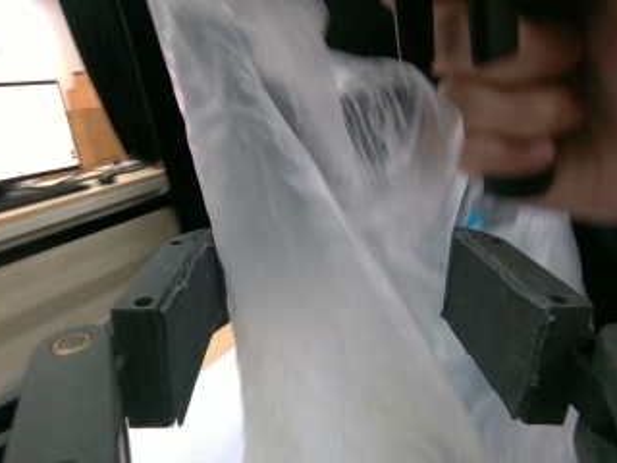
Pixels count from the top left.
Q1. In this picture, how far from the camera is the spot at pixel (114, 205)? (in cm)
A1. approximately 137.0 centimetres

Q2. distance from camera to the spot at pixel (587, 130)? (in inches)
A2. approximately 5.7 inches

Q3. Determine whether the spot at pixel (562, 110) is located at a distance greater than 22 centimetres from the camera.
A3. no

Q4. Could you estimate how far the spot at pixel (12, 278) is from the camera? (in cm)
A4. approximately 134.5 centimetres

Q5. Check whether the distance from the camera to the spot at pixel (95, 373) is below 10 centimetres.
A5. yes

